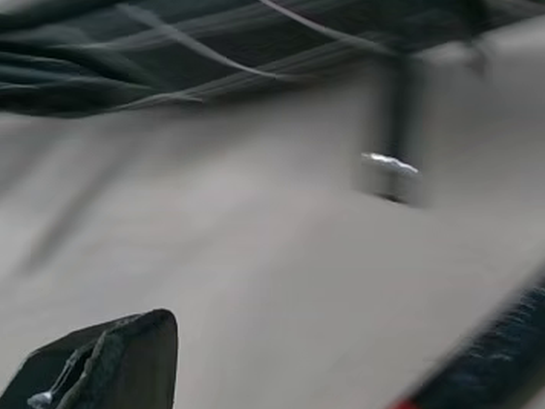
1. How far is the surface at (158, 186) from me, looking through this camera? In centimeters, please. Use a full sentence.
The surface at (158, 186) lies at roughly 22.0 centimeters from the camera.
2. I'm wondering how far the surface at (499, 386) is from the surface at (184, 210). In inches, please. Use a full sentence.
The segment joining the surface at (184, 210) and the surface at (499, 386) has a length of 4.7 inches.
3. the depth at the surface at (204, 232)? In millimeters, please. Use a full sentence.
The distance from the camera to the surface at (204, 232) is 195 millimeters.
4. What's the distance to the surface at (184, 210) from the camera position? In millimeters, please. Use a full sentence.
Measured from the camera, the surface at (184, 210) is 206 millimeters away.
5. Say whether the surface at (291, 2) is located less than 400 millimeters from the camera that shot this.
yes
